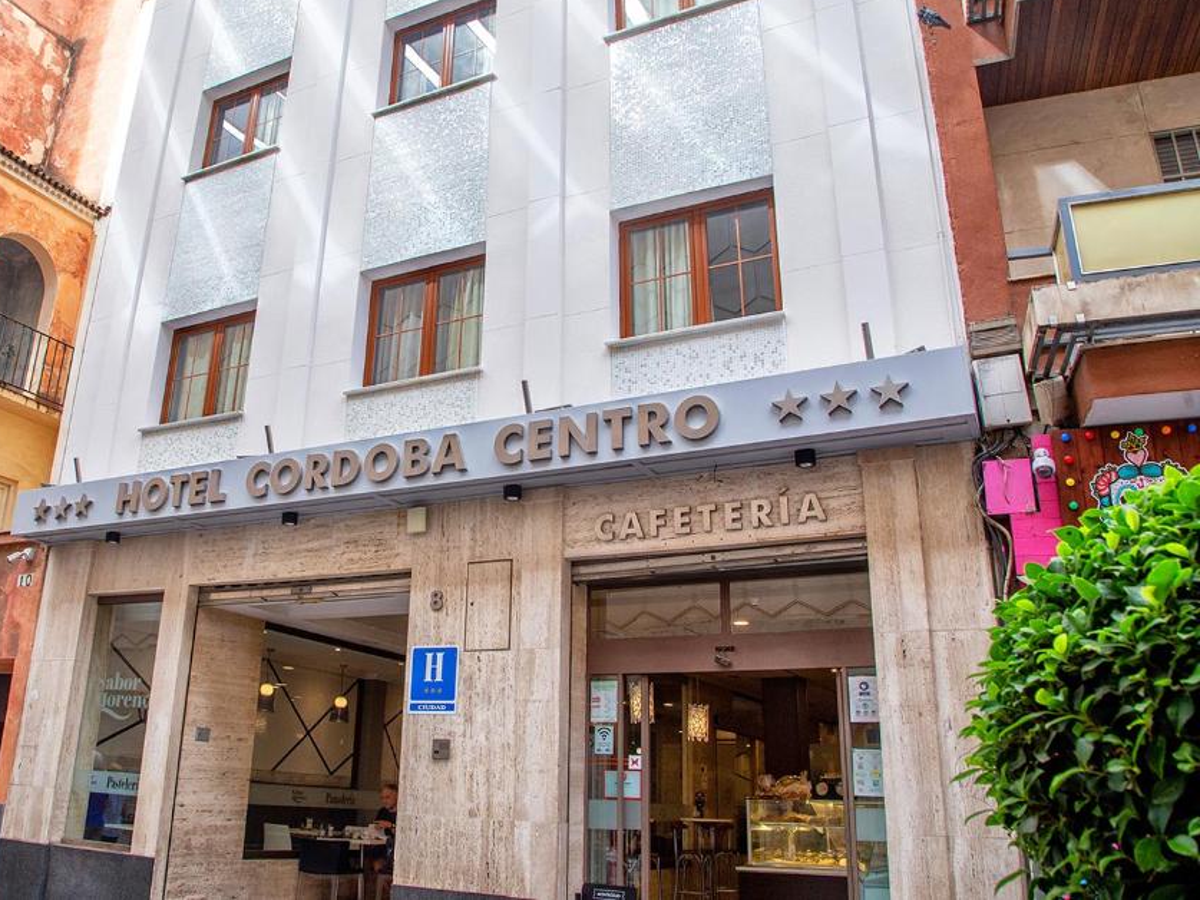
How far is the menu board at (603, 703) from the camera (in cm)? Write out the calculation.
Opposite edges: (604, 677), (604, 724)
Actual size ≈ 39.2 cm
Size in the image = 724 - 677 = 47 px
Focal length ≈ 1040 px
Depth = focal length * actual size / size in the image = 1040 * 39.2 / 47 = 867.4 cm
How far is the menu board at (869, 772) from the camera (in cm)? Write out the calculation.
Opposite edges: (866, 748), (869, 798)
Actual size ≈ 36.3 cm
Size in the image = sqrt((869 - 866)^2 + (798 - 748)^2) = 50 px
Depth = focal length * actual size / size in the image = 1040 * 36.3 / 50 = 755.0 cm
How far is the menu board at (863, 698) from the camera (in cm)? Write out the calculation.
Opposite edges: (862, 674), (864, 724)
Actual size ≈ 37.2 cm
Size in the image = sqrt((864 - 862)^2 + (724 - 674)^2) = 50 px
Depth = focal length * actual size / size in the image = 1040 * 37.2 / 50 = 773.8 cm
